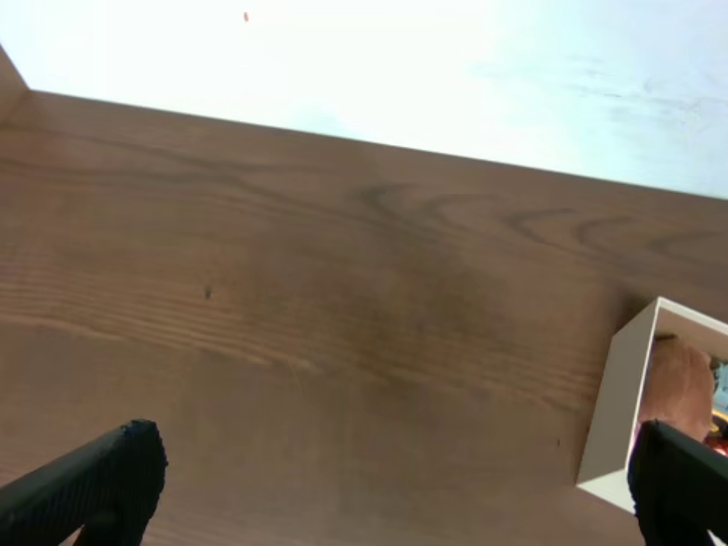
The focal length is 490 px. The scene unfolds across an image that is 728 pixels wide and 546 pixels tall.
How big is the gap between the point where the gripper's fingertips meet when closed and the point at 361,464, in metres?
0.430

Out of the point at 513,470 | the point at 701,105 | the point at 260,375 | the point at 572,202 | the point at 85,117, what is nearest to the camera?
the point at 513,470

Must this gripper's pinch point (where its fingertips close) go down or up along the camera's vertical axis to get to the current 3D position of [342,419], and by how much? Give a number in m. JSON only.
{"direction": "down", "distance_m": 0.119}

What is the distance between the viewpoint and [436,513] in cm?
47.3

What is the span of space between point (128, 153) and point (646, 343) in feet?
2.238

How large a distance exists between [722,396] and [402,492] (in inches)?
13.09

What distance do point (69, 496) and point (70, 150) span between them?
29.20 inches

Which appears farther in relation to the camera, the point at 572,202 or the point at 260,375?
the point at 572,202

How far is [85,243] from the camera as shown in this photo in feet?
2.019

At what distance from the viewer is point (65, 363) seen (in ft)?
1.763

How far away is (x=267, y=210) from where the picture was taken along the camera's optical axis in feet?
2.138

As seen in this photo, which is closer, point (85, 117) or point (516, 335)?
point (516, 335)

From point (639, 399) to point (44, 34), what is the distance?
825mm

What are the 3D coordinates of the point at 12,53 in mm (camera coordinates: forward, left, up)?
(697, 483, 302)

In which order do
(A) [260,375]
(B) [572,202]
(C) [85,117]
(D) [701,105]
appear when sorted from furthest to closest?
(C) [85,117], (B) [572,202], (D) [701,105], (A) [260,375]

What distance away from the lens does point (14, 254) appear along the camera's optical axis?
60.4 cm

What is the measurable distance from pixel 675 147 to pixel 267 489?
65.1cm

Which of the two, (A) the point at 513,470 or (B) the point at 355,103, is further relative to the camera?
(B) the point at 355,103

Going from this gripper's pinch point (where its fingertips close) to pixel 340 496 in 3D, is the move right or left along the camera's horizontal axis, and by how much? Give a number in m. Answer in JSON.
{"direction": "left", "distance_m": 0.026}

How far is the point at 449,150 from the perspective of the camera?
0.710 m

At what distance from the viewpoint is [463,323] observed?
57.7cm

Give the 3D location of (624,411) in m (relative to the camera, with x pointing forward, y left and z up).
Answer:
(0.449, -0.245, -0.131)

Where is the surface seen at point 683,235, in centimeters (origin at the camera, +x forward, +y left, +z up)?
(65.7, -44.2, 5.1)

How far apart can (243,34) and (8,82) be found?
364 mm

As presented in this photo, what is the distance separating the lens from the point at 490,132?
0.667 metres

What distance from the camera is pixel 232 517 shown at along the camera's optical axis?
1.532ft

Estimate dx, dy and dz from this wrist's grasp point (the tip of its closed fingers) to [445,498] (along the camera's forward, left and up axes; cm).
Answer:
(38.4, -7.7, -18.8)
